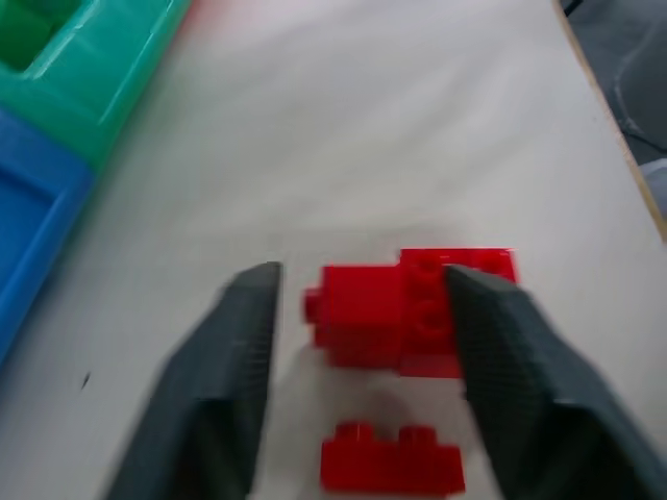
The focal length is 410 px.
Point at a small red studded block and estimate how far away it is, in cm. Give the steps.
Location: (360, 464)
Endpoints: (321, 456), (461, 461)
Size in the image = √((461 − 321)² + (461 − 456)²) = 140 px
Real size ≈ 3.2 cm
Distance = focal length × real size ÷ size in the image = 410 × 3.2 ÷ 140 = 9.4 cm
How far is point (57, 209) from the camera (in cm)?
11.8
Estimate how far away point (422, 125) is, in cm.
17.7
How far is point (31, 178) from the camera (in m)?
0.113
